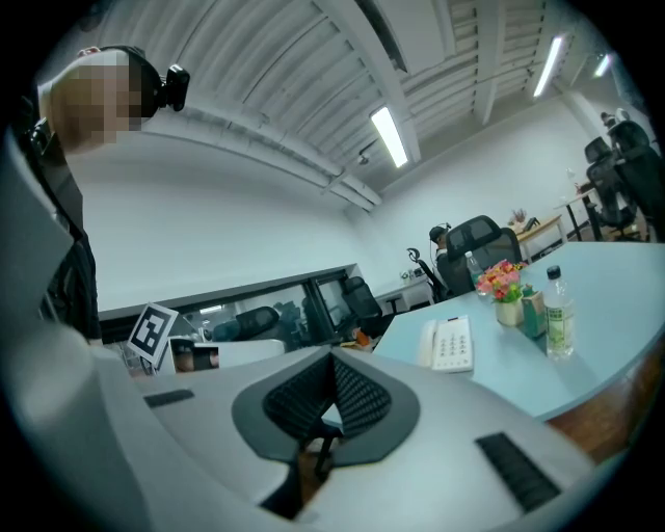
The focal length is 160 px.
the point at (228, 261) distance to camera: 1.28 m
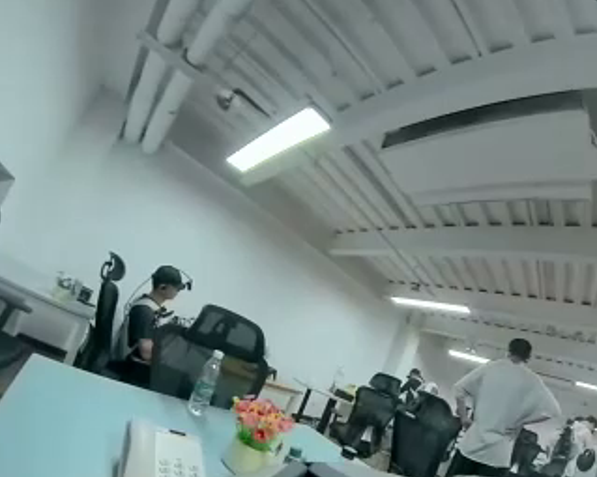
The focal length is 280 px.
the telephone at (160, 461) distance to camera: 0.37 m
